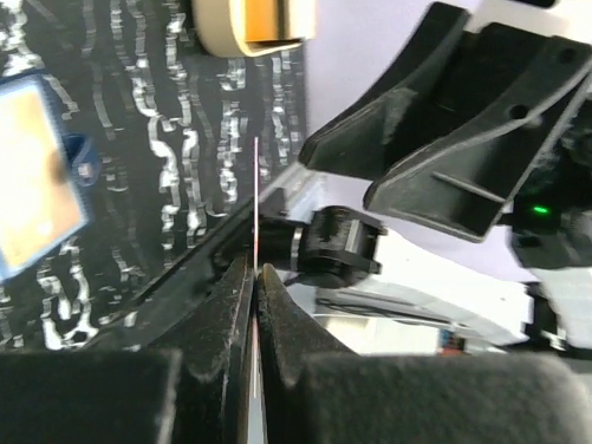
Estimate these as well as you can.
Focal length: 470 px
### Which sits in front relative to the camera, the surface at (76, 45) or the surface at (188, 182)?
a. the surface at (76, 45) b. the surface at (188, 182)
a. the surface at (76, 45)

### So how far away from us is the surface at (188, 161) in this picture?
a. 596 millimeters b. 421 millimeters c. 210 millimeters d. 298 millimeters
b. 421 millimeters

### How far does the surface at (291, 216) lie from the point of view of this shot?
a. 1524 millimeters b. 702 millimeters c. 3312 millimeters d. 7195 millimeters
b. 702 millimeters

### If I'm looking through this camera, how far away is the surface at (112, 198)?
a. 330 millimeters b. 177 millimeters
a. 330 millimeters

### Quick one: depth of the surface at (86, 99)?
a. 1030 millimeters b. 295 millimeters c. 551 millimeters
b. 295 millimeters

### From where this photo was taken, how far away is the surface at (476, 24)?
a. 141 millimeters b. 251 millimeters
b. 251 millimeters

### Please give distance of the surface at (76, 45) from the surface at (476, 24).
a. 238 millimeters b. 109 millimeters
a. 238 millimeters

